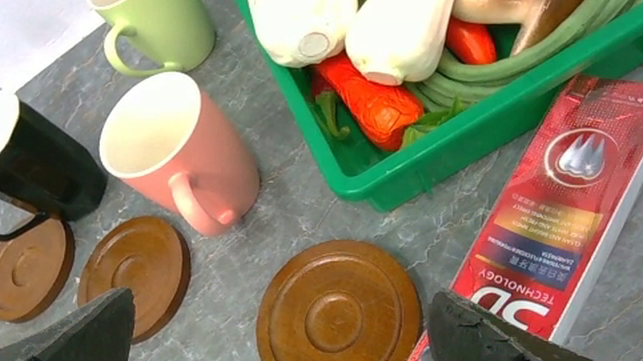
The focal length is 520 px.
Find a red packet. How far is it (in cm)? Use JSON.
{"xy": [574, 220], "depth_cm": 26.0}
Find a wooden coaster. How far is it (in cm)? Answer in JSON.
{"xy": [338, 323], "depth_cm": 33.1}
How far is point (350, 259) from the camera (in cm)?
34.1
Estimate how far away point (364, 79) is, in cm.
34.9
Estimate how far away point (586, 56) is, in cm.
26.8
